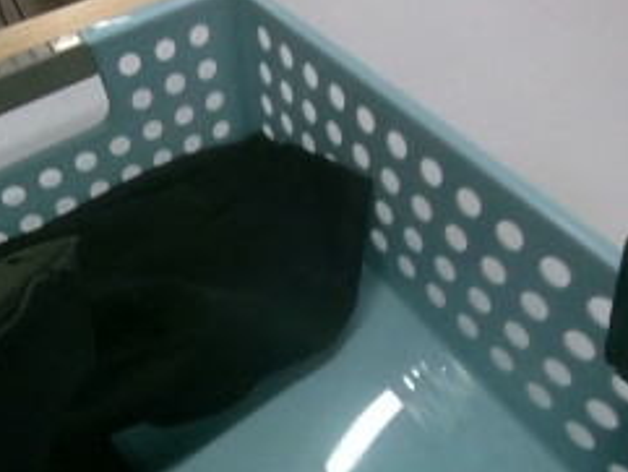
1. At what distance from the camera does the black cloth seen at (220, 264) appear?
21.9 cm
2. Depth to the spot at pixel (386, 462), please.
18.6 cm
3. distance camera the spot at pixel (407, 199)
18.5 cm
4. From the camera's point of view, is the spot at pixel (95, 27) more than 40 cm away?
No
